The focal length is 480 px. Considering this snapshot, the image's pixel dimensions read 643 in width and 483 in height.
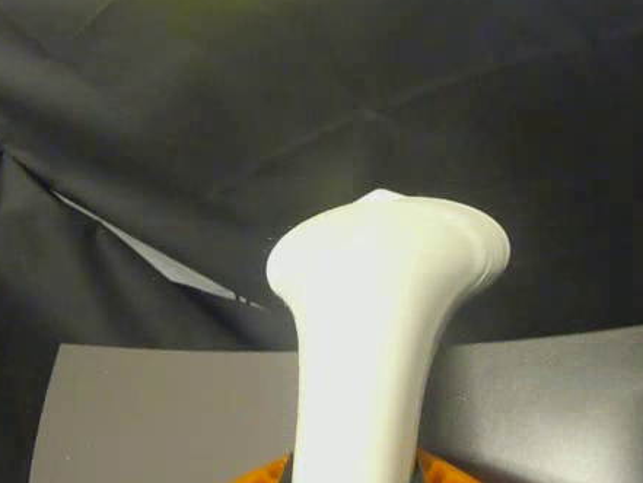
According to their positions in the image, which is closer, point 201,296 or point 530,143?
point 530,143

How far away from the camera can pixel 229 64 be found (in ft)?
1.883

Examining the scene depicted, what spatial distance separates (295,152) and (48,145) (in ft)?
1.358

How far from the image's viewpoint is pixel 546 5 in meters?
0.401

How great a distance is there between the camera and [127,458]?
0.896 feet

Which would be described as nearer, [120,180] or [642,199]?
[642,199]

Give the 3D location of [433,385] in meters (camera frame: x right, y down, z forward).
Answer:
(0.044, 0.066, 0.178)

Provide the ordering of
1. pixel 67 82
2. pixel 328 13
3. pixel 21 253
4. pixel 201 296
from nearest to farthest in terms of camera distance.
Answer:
1. pixel 328 13
2. pixel 67 82
3. pixel 21 253
4. pixel 201 296

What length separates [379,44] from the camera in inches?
19.85

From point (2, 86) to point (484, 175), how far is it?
2.383ft

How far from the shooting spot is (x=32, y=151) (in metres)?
0.686

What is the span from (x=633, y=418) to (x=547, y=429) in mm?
32

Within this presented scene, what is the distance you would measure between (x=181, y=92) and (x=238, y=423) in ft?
1.758

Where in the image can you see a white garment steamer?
(366, 399)

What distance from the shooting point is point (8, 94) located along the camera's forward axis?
0.593 meters

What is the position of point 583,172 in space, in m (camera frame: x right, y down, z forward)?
(0.337, -0.105, 0.546)

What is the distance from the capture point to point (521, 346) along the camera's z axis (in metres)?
0.164

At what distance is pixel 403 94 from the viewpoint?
54.5cm
